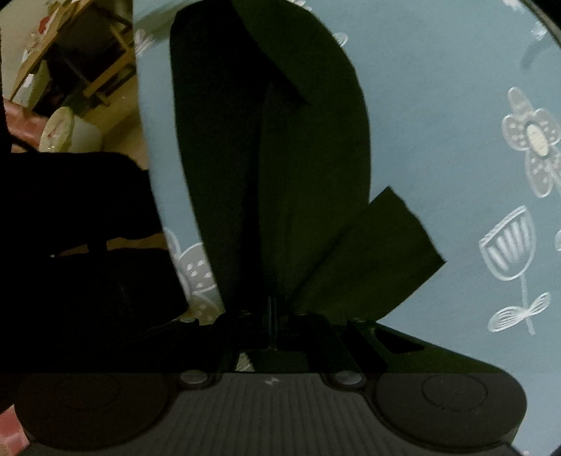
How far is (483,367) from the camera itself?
5.0 centimetres

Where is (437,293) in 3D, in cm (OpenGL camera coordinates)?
(18.1, -5.8, -25.1)

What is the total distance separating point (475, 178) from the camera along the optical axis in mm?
241

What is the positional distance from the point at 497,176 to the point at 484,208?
0.051m

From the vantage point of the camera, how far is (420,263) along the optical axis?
24.6 cm

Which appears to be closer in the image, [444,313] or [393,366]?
[393,366]

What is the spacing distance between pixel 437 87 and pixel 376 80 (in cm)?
8.6

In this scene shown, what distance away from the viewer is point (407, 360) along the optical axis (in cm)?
6.2

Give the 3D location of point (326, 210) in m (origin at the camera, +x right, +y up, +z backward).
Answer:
(0.047, 0.030, -0.246)

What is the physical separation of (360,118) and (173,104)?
26.3cm

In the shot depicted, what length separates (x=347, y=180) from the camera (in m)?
0.249

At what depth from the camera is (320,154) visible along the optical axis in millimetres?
249

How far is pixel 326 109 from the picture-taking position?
251mm

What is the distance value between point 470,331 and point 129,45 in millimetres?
1501

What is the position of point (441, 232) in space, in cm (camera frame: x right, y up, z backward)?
(18.5, 1.0, -25.2)

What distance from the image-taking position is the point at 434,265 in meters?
0.252

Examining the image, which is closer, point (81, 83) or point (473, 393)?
point (473, 393)

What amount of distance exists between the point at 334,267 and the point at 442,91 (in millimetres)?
277

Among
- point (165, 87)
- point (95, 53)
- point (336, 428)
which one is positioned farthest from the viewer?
point (95, 53)

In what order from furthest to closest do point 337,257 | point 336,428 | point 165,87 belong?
point 165,87 > point 337,257 > point 336,428

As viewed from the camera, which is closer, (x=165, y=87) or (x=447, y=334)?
(x=447, y=334)

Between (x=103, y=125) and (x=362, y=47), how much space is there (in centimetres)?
134.3

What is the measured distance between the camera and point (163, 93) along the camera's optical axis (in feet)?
1.106
